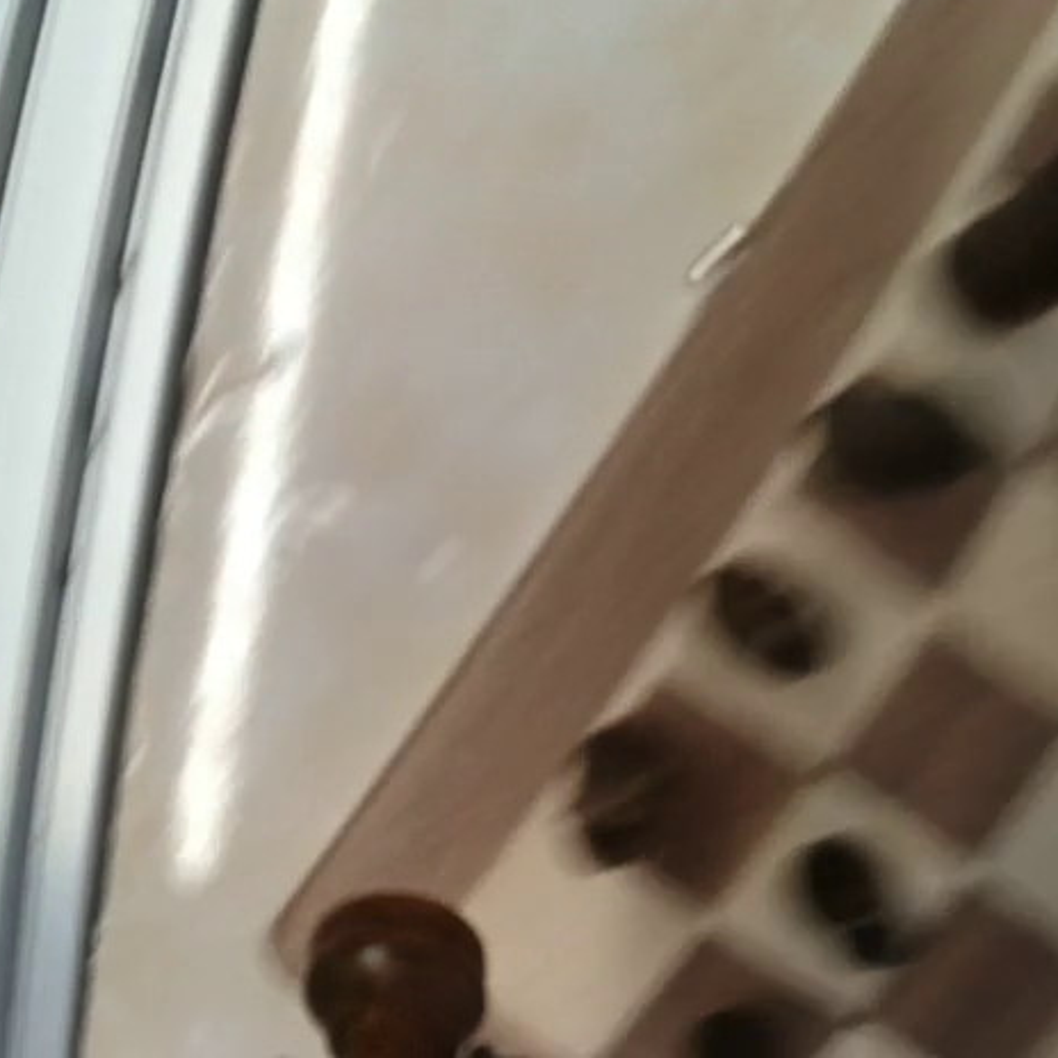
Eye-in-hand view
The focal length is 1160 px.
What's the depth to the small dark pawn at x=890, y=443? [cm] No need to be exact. 17 centimetres
